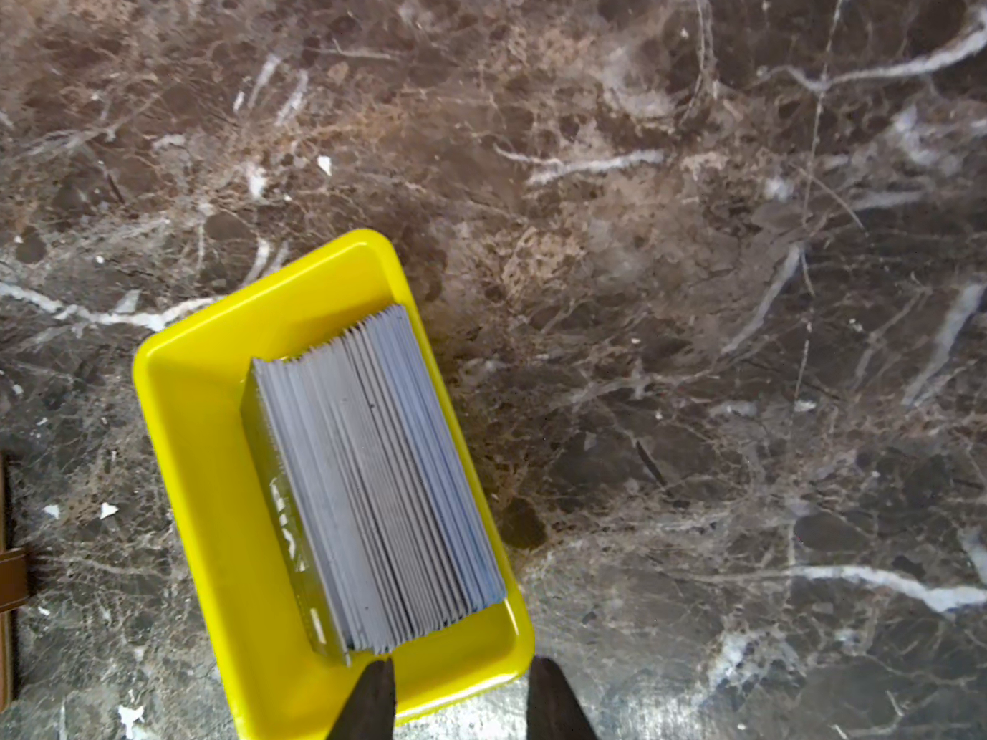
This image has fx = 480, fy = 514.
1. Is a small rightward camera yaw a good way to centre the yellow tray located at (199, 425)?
no
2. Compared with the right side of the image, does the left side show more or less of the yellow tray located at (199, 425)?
more
